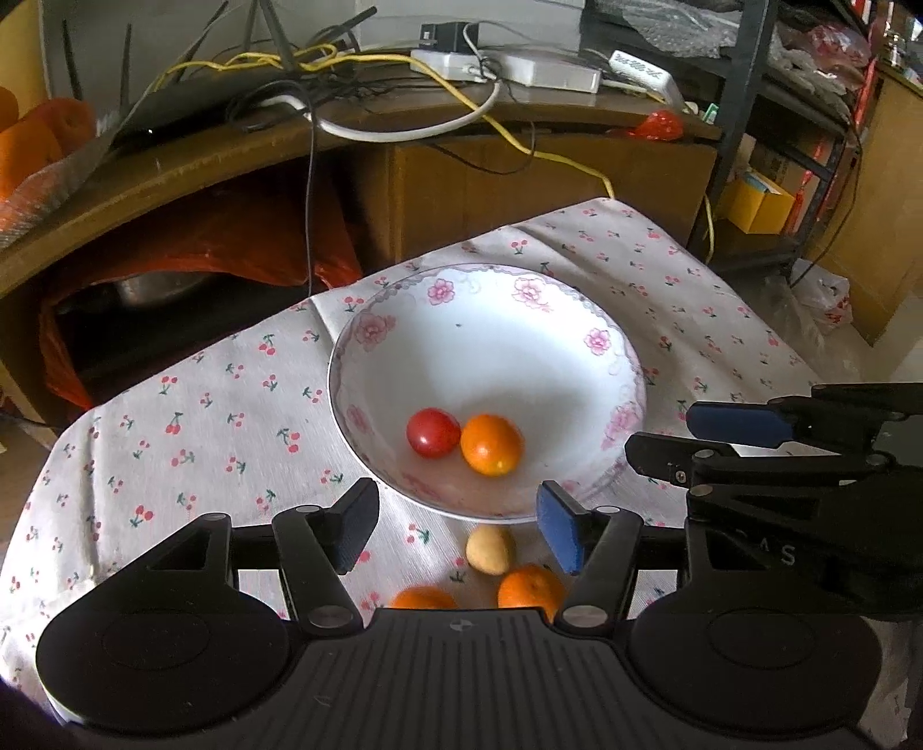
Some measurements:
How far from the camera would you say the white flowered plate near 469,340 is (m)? 0.283 m
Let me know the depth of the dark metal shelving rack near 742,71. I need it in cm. 35.7 cm
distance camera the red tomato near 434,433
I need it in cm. 21.5 cm
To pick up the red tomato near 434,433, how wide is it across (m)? 0.026 m
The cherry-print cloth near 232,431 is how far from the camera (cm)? 23.9 cm
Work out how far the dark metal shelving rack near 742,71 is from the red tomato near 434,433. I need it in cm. 60.2 cm
